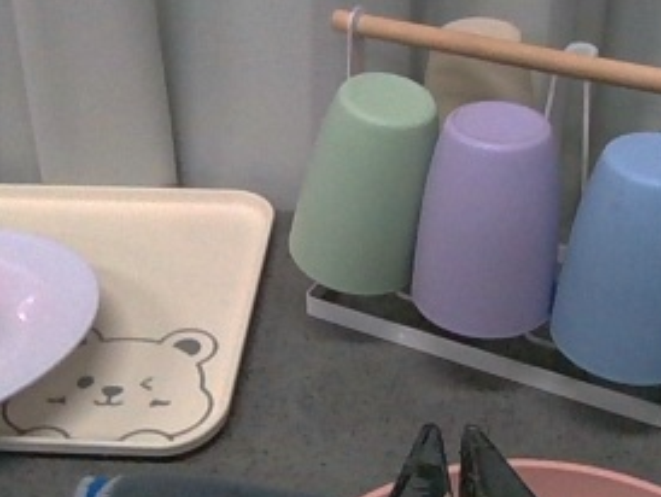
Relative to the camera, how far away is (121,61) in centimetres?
67.0

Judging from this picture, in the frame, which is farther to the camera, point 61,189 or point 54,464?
point 61,189

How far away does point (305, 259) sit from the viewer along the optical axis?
1.798 feet

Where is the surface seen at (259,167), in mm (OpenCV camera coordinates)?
(-54, -61, 729)

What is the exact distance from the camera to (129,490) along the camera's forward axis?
45.7 cm

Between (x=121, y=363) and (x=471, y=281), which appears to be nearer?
(x=471, y=281)

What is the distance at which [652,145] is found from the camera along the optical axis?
0.451 m

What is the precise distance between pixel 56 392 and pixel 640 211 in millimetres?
336

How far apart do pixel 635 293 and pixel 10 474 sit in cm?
32.9

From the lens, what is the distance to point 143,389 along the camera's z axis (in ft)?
1.814

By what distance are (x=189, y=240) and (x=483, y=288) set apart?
0.881ft

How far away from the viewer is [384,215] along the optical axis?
1.675 ft

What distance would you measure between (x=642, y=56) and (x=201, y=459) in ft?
1.402

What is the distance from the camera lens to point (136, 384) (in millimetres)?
555

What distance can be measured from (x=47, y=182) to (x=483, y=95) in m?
0.353

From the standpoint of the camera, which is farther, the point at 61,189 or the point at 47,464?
the point at 61,189

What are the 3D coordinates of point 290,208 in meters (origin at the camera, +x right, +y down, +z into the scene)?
(-0.030, -0.030, 0.735)

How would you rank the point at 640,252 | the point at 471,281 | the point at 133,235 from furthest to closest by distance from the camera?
the point at 133,235 > the point at 471,281 > the point at 640,252

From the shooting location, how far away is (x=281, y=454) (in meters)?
0.511

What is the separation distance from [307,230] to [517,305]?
0.409 feet

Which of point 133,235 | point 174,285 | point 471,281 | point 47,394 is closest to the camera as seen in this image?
point 471,281

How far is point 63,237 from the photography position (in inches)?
27.32

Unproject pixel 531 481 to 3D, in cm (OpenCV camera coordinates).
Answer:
(7.5, 8.7, 35.9)
